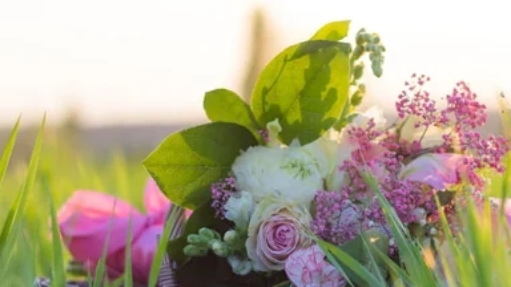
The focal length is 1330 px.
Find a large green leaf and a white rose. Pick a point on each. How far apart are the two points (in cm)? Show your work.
Large green leaf: at (196, 161), depth ≈ 106.5 cm
White rose: at (281, 173), depth ≈ 104.3 cm
Offset across the image ≈ 6.9 cm
Depth offset = 106.5 - 104.3 = 2.2 cm
Total distance = sqrt(offset across the image^2 + depth offset^2) = sqrt(6.9^2 + 2.2^2) = 7.2 cm
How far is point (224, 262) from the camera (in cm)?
105.9
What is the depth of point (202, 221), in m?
1.07
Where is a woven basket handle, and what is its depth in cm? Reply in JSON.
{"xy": [169, 273], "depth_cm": 107.0}
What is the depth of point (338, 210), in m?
1.04
